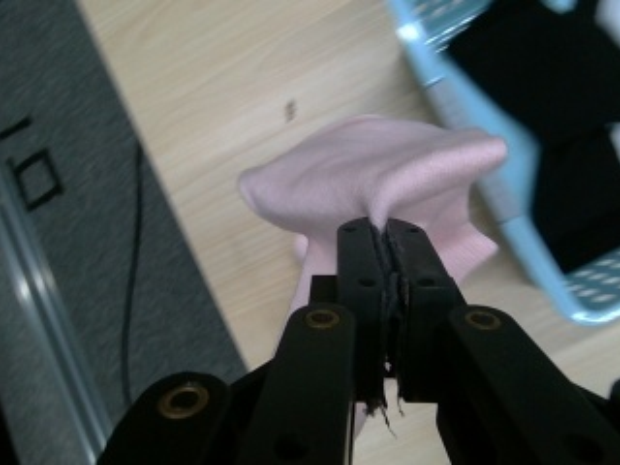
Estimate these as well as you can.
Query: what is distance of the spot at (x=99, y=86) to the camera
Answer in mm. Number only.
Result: 1029
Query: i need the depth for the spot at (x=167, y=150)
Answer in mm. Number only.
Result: 327
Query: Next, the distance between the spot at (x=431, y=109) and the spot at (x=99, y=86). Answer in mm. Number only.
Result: 972
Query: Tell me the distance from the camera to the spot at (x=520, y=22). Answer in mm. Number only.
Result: 270
